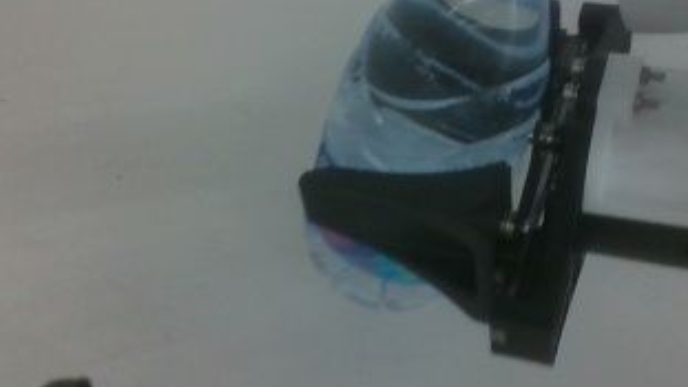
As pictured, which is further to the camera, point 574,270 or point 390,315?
point 390,315

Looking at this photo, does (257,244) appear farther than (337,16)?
No

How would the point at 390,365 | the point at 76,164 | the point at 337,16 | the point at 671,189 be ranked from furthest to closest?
the point at 337,16 → the point at 76,164 → the point at 390,365 → the point at 671,189

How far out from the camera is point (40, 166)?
0.464 metres

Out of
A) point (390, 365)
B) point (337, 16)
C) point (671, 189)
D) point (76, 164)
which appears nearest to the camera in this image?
point (671, 189)

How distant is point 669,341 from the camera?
16.80 inches

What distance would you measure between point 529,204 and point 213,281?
0.597 ft

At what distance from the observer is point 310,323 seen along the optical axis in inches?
16.26

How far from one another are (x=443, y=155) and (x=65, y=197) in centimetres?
21.7

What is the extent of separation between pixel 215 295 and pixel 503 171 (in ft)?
0.548

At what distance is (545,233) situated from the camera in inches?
11.16

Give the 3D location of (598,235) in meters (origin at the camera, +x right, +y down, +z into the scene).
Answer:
(0.074, 0.012, 0.290)

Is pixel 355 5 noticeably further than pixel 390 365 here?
Yes

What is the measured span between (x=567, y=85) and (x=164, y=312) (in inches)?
7.84

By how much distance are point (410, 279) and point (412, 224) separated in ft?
0.097

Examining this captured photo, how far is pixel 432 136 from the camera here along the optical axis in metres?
0.297

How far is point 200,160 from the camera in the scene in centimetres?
47.8

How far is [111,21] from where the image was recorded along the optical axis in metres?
0.551

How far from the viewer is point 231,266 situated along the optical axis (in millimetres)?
432

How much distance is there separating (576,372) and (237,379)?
0.453ft

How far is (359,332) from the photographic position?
16.21 inches

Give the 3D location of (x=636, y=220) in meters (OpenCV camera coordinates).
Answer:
(0.084, 0.008, 0.287)

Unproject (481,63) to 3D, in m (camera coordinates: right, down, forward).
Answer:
(0.040, -0.038, 0.287)
